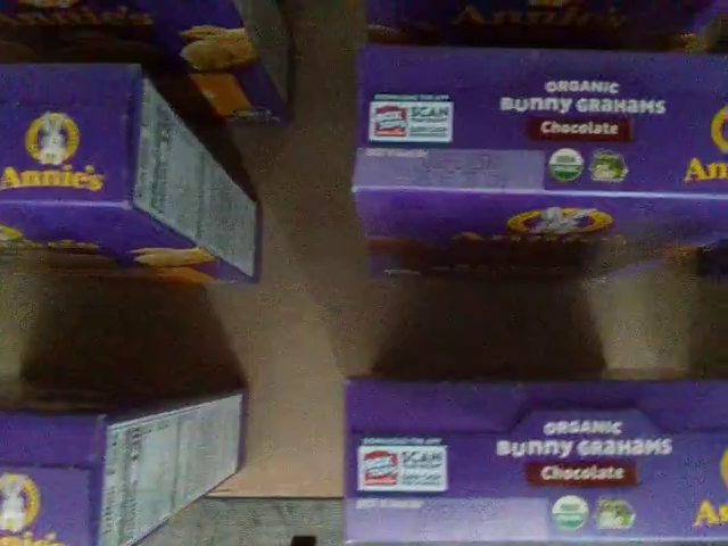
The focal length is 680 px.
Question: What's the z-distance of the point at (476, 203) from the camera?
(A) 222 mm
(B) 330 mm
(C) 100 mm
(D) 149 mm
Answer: A

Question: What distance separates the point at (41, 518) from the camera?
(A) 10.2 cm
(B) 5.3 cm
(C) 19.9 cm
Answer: C

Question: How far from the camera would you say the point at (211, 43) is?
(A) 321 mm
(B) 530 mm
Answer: A

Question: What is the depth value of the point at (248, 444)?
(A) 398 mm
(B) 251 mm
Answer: A

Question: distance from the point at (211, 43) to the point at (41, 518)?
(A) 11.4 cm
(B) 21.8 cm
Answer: B

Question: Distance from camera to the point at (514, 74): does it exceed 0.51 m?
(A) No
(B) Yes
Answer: A

